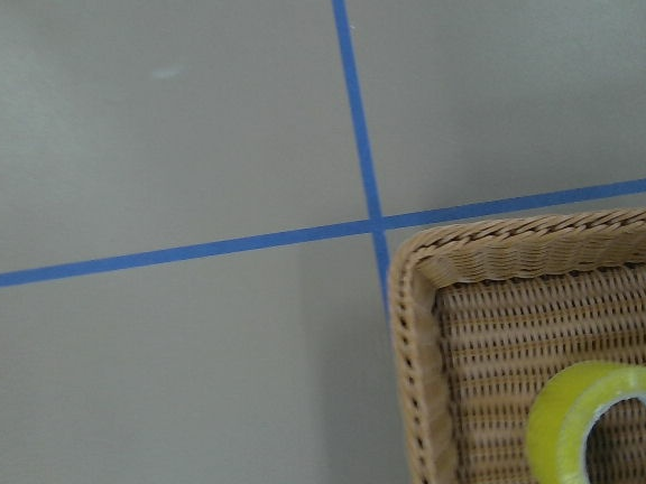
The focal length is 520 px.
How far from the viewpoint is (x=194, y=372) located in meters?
0.408

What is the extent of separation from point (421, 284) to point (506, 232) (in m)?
0.067

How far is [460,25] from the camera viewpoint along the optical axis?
17.17 inches

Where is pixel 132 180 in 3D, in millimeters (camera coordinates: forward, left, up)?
(430, 156, 50)

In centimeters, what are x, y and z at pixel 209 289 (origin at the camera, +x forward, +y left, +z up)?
(41.6, 9.0, -3.8)

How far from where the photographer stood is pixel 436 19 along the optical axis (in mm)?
438

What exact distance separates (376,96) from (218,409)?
281mm

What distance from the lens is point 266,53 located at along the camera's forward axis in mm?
440

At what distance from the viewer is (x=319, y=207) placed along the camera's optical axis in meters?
0.421

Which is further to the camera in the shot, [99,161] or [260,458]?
[99,161]

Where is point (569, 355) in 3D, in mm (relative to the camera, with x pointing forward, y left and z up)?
(380, -181, -84)

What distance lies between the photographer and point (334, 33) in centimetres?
44.0

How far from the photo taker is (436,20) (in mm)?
438

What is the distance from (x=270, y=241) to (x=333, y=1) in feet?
0.700

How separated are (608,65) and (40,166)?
0.479 m

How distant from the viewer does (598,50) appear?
0.428 metres

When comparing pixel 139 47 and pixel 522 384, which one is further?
pixel 139 47

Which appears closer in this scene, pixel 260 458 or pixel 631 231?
pixel 631 231

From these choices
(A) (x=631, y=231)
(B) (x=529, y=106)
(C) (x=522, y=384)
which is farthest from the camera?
(B) (x=529, y=106)

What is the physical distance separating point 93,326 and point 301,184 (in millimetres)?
200

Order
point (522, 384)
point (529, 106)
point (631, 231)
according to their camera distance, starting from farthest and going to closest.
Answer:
point (529, 106) > point (522, 384) > point (631, 231)

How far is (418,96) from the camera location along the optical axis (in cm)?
42.9

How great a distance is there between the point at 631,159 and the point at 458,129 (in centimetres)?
14.2
